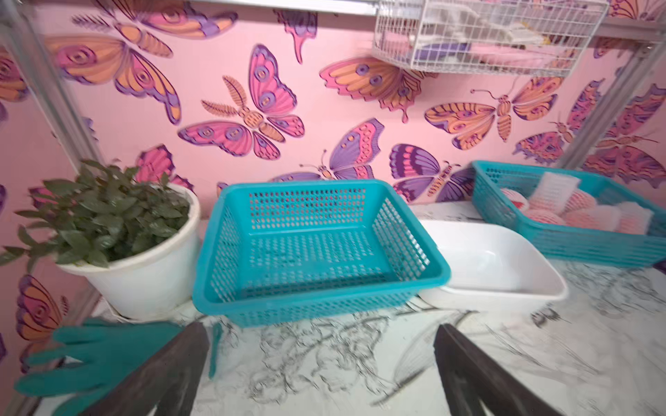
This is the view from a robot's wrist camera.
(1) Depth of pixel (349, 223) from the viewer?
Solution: 53.7 cm.
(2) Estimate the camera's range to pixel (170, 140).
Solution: 46.6 cm.
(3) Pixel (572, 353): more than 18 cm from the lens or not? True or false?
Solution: True.
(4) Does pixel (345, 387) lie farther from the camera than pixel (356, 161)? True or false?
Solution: False.
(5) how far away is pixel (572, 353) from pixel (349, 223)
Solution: 40.3 cm.
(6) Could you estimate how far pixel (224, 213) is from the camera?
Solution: 41.3 cm.
